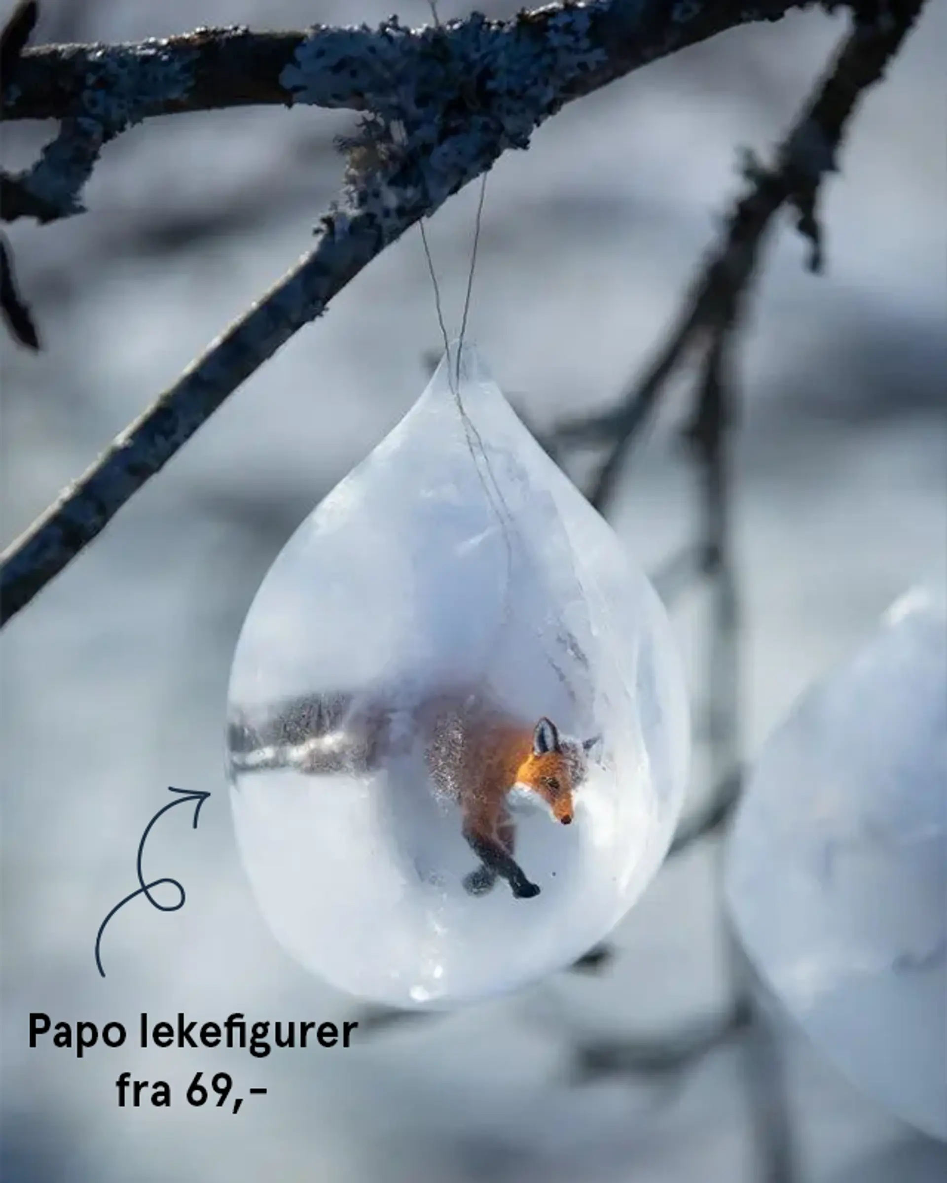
**Question:** How far is the teardrop-shaped ice sphere at pixel (x=451, y=714) from me, looking through this camera? No need to be exact.
**Answer:** 24 in.

**Question:** Depth to pixel (x=510, y=100), please. No need to be exact.
**Answer:** Estimated at 25 in.

**Question:** I'm trying to figure out if pixel (x=614, y=670) or pixel (x=808, y=166) is closer to the camera. Which?
**Answer:** Pixel (x=614, y=670) is the nearer one.

**Question:** I want to know how far the toy fox figurine at pixel (x=454, y=762) is from the camera. No need to be exact.
**Answer:** Its depth is about 24 in.

**Question:** Give me the depth of pixel (x=829, y=865). No need to be exact.
**Answer:** It's about 25 in away.

**Question:** Measure pixel (x=829, y=865) to the toy fox figurine at pixel (x=454, y=762), straight line. No need to be exact.
**Answer:** Approximately 4 in.

